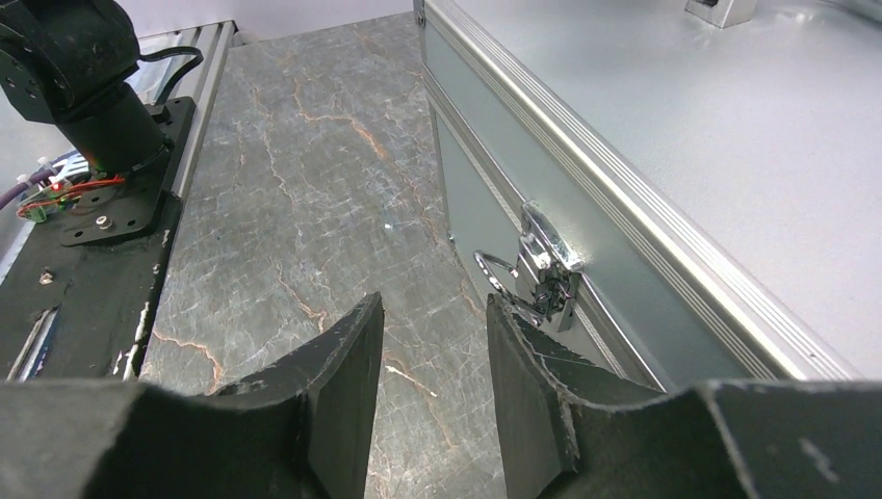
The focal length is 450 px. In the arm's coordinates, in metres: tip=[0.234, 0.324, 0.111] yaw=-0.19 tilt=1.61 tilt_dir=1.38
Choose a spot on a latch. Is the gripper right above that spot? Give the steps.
Latch: pixel (546, 270)
Going straight down, the gripper lands at: (452, 418)
Gap right in the image ≈ 0.036 m
Gap up in the image ≈ -0.001 m
Image right, in the arm's axes = (cos(yaw), sin(yaw)) = (cos(-0.19), sin(-0.19)) = (0.982, -0.189)
Image up, in the arm's axes = (-sin(yaw), cos(yaw)) = (0.189, 0.982)
Move = gap right × image right + gap up × image up = 0.036 × (0.982, -0.189) + (-0.001) × (0.189, 0.982) = (0.035, -0.008) m
Goal = tip + move = (0.234, 0.324) + (0.035, -0.008) = (0.269, 0.316) m
Distance to move = √(0.035² + (-0.008)²) = 0.036 m
Lined up (within 0.02 m)? 0.036 ≥ 0.02, so no
